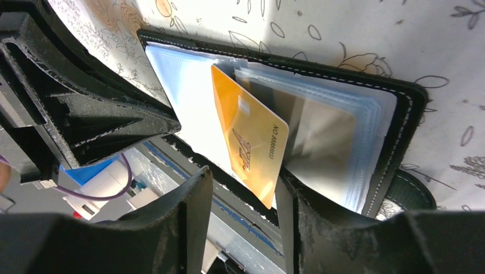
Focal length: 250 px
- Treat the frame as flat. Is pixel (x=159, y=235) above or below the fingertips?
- below
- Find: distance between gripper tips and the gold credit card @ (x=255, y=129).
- ~37 mm
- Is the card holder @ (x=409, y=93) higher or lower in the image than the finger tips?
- higher
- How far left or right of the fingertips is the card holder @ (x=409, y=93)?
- right by 53 mm
